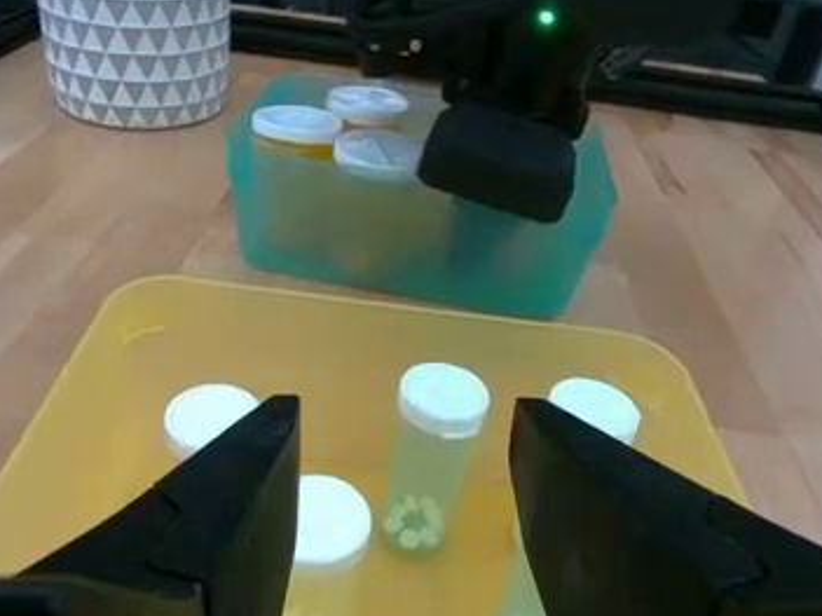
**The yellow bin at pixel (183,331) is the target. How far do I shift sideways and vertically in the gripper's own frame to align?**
To center the yellow bin at pixel (183,331) on the tool axis, the gripper moves 64 mm left and 43 mm down.

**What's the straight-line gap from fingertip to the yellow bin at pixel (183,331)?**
roughly 167 mm

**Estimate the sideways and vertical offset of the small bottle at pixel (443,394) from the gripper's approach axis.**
It's 21 mm right and 46 mm down in the gripper's frame.

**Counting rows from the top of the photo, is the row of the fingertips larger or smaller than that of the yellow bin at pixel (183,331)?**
The row number is larger for the fingertips.

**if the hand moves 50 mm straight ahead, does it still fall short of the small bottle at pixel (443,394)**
yes

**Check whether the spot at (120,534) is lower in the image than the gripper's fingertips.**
Yes.

